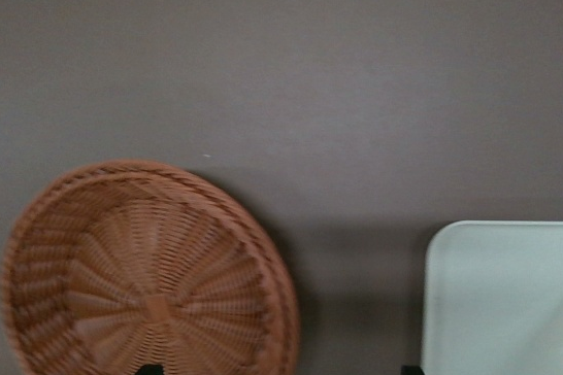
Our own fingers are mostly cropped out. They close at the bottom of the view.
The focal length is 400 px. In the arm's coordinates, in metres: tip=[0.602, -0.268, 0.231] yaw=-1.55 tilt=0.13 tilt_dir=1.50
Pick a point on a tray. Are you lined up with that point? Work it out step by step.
Tray: pixel (505, 282)
Spot straight below the gripper: (332, 259)
Offset right in the image ~ 0.162 m
Offset up in the image ~ -0.019 m
Image right, in the arm's axes = (cos(yaw), sin(yaw)) = (cos(-1.55), sin(-1.55)) = (0.021, -1.000)
Image up, in the arm's axes = (-sin(yaw), cos(yaw)) = (1.000, 0.021)
Move = offset right * image right + offset up * image up = 0.162 * (0.021, -1.000) + (-0.019) * (1.000, 0.021) = (-0.016, -0.162) m
Target = tip + move = (0.602, -0.268) + (-0.016, -0.162) = (0.586, -0.430) m
Length of the move = sqrt((-0.016)**2 + (-0.162)**2) = 0.163 m
Lined up (within 0.02 m)? 0.163 >= 0.02, so no
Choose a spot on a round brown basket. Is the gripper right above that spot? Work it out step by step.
Round brown basket: pixel (137, 265)
Spot straight below the gripper: (332, 259)
Offset right in the image ~ -0.197 m
Offset up in the image ~ -0.007 m
Image right, in the arm's axes = (cos(yaw), sin(yaw)) = (cos(-1.55), sin(-1.55)) = (0.021, -1.000)
Image up, in the arm's axes = (-sin(yaw), cos(yaw)) = (1.000, 0.021)
Move = offset right * image right + offset up * image up = -0.197 * (0.021, -1.000) + (-0.007) * (1.000, 0.021) = (-0.011, 0.197) m
Target = tip + move = (0.602, -0.268) + (-0.011, 0.197) = (0.591, -0.071) m
Length of the move = sqrt((-0.011)**2 + 0.197**2) = 0.197 m
Lined up (within 0.02 m)? 0.197 >= 0.02, so no
